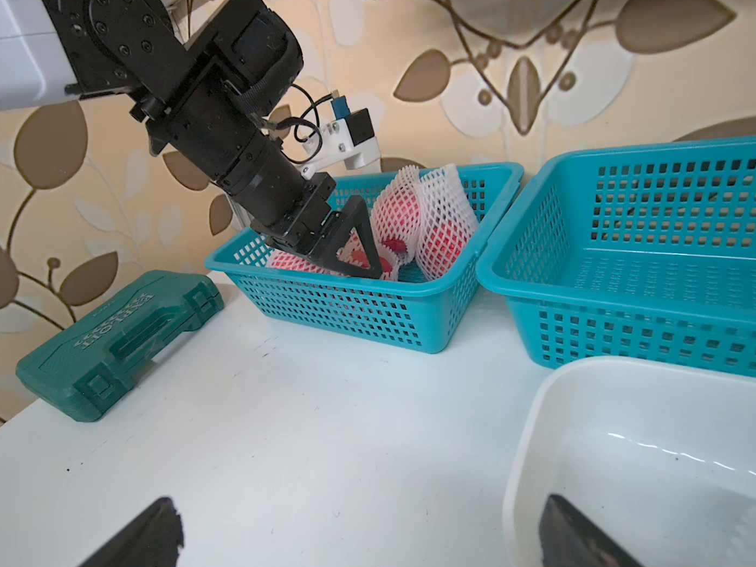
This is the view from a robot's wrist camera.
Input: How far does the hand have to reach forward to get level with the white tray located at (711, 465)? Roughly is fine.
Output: 4 in
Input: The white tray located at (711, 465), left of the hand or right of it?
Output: right
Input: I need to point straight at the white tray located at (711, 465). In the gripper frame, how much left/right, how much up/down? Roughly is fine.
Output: 9 in right, 4 in down
